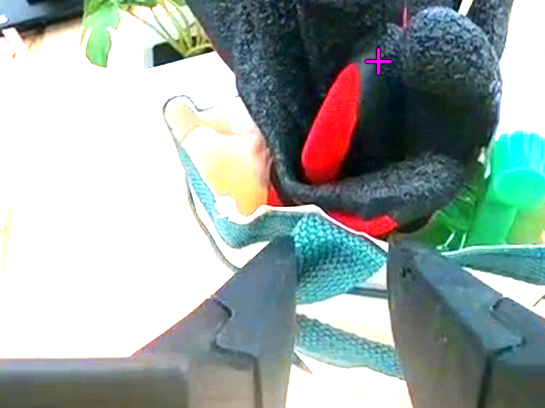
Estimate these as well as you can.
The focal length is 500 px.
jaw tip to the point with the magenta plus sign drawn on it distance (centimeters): 5.1
